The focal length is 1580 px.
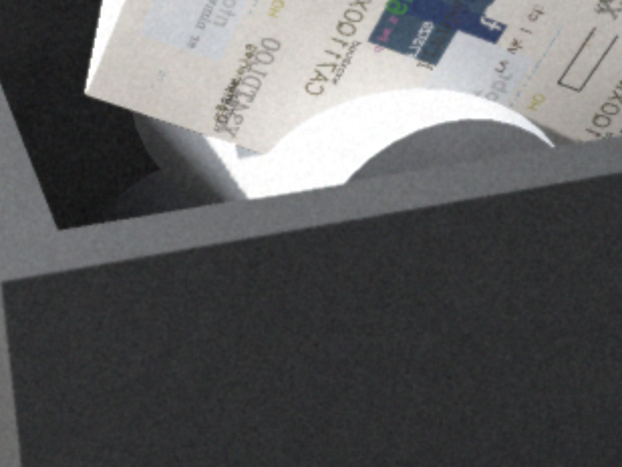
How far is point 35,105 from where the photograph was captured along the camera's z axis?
46.0cm

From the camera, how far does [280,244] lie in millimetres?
279

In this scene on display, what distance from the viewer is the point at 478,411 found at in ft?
1.043

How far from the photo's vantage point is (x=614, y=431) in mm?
335

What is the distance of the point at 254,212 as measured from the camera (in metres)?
0.282
